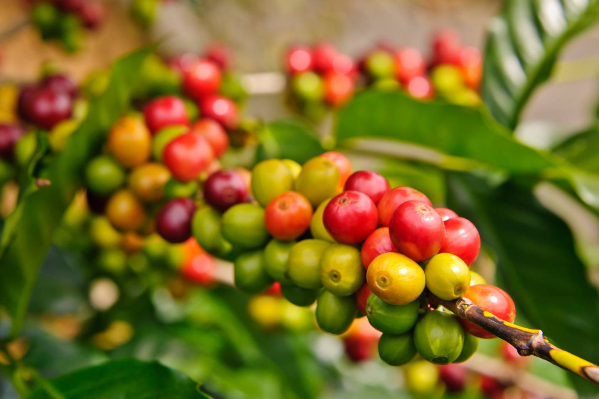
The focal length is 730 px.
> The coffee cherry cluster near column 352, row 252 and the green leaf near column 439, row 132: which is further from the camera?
The green leaf.
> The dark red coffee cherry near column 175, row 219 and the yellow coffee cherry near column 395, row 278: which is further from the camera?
The dark red coffee cherry.
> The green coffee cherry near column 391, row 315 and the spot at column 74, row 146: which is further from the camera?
The spot at column 74, row 146.
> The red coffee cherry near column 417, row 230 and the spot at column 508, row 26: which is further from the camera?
The spot at column 508, row 26.
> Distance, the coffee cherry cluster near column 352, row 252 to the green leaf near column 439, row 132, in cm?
Around 10.9 centimeters, point to point.
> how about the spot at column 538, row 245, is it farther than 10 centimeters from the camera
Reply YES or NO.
YES.
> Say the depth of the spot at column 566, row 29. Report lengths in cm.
Looks like 32.5 centimeters.
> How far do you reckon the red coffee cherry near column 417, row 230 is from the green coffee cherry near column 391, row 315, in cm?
Roughly 2.3 centimeters in a straight line.
